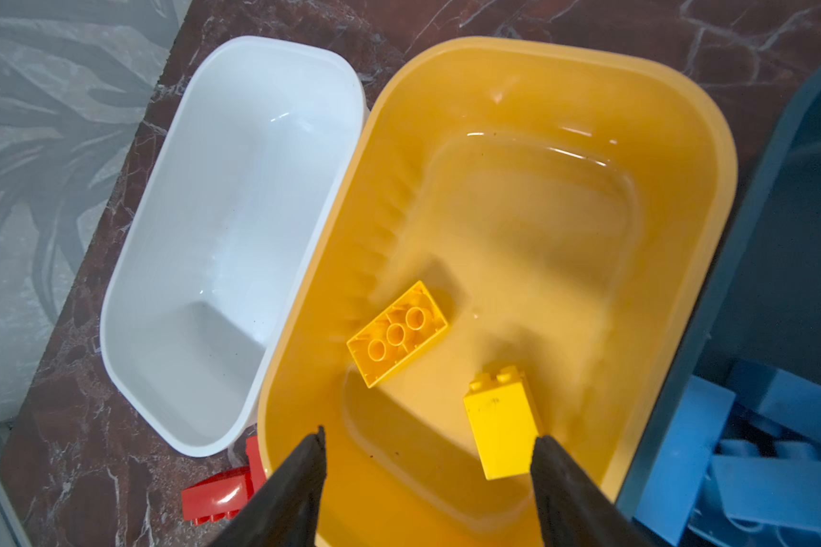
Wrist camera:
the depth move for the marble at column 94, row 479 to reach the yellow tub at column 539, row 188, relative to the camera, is closer
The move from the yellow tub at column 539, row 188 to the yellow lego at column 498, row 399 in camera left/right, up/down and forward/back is 3.4 cm to the left, 10.8 cm down and 3.6 cm back.
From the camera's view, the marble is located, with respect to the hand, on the left.
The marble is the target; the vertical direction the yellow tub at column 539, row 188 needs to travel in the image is down.
